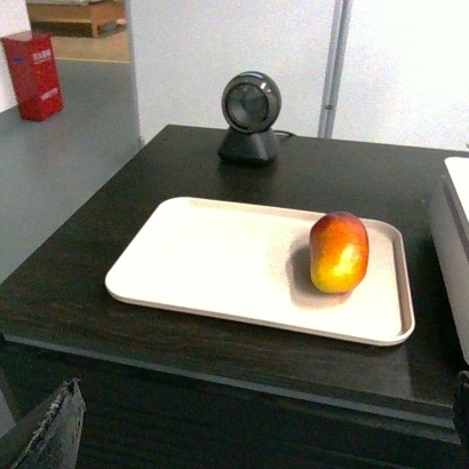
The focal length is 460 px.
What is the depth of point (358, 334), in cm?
40.8
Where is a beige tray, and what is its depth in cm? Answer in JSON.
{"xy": [214, 257], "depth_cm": 51.7}
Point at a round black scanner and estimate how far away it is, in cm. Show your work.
Location: (251, 114)
Opposite edges: (248, 164), (253, 71)
Apparent span = sqrt((253 - 248)^2 + (164 - 71)^2) = 93 px
Actual span ≈ 13.8 cm
Depth = focal length * actual span / apparent span = 460 * 13.8 / 93 = 68.3 cm
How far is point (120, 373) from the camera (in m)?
0.434
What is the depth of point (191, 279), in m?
0.484
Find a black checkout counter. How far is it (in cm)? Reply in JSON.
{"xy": [225, 447], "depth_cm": 43.8}
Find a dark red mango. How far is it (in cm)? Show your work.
Location: (339, 253)
Opposite edges: (310, 252), (368, 252)
Apparent span = 368 - 310 = 58 px
Actual span ≈ 5.6 cm
Depth = focal length * actual span / apparent span = 460 * 5.6 / 58 = 44.4 cm
